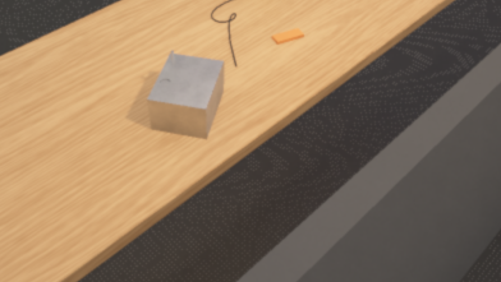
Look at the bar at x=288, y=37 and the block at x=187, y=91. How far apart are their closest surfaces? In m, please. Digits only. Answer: 0.174
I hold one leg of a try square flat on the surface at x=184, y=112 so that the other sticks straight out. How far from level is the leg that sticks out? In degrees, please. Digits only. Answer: 1
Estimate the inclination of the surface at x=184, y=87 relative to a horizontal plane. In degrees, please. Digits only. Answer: 0
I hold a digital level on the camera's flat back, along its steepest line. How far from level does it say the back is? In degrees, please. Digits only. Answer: 42
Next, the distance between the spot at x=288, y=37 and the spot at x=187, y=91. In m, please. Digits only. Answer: 0.304
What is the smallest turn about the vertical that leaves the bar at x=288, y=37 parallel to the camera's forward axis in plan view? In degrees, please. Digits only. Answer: 61
